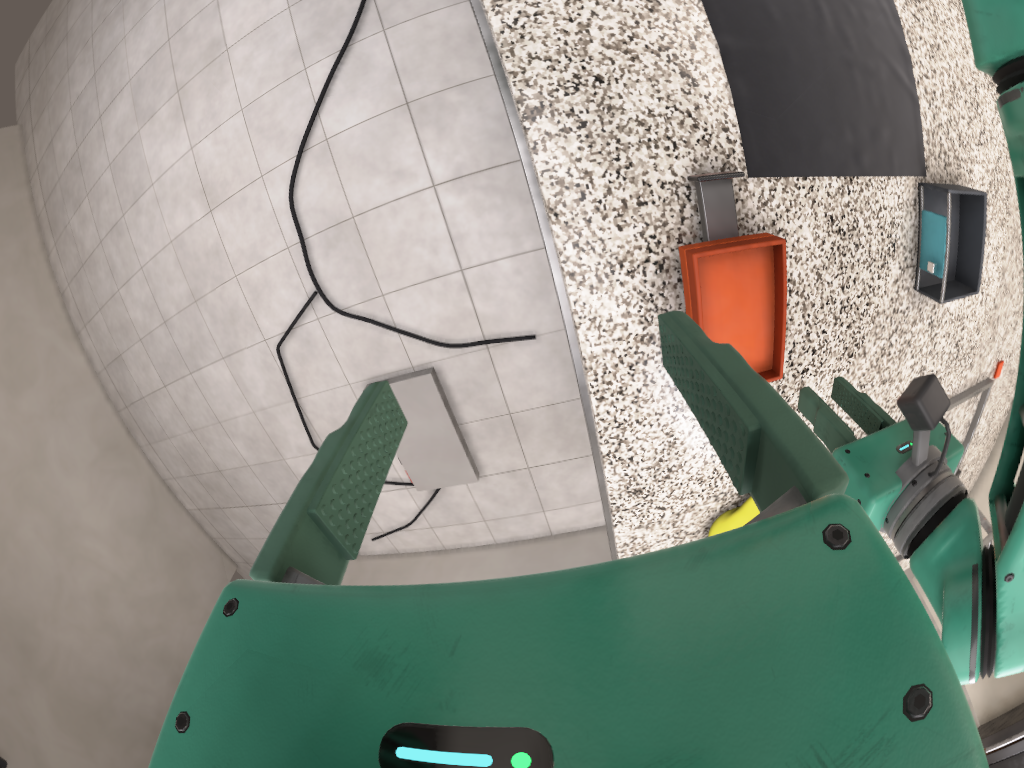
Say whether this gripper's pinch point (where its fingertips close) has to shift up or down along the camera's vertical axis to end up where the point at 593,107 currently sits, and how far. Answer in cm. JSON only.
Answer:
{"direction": "up", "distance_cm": 23.3}

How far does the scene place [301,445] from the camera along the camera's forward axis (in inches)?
66.48

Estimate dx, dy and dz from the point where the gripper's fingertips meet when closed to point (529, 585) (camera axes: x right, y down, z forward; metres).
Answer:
(-0.002, 0.030, -0.101)

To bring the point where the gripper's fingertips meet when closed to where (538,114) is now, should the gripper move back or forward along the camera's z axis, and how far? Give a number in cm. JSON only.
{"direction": "forward", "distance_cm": 13.3}

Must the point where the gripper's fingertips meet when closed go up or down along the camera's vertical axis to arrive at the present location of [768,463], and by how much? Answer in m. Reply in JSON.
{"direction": "down", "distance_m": 0.021}

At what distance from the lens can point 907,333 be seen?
35.4cm

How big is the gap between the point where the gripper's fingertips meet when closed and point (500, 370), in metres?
1.315

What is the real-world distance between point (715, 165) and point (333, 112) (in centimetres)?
125.6

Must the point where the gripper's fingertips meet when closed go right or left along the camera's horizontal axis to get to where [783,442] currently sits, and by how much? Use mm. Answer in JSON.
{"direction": "right", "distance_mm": 50}

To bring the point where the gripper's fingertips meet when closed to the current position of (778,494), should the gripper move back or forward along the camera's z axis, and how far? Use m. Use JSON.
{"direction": "back", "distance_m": 0.079}

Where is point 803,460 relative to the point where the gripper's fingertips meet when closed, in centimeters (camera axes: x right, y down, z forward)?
(5.1, 1.9, -8.7)

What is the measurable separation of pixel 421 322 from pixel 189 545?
2564 millimetres

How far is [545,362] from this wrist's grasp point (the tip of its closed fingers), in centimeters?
129.9

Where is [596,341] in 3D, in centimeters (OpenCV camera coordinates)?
(8.5, -4.3, 38.6)

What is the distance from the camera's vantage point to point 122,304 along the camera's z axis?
1.305 metres

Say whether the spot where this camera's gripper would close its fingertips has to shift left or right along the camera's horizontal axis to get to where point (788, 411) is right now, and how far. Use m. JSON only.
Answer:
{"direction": "right", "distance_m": 0.057}

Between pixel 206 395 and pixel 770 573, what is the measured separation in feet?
7.223

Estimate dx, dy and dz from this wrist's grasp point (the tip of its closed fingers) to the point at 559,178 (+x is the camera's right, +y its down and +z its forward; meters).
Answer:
(0.037, -0.175, 0.162)

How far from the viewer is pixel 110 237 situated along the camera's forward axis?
3.675ft

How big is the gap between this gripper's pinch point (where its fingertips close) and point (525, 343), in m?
1.264
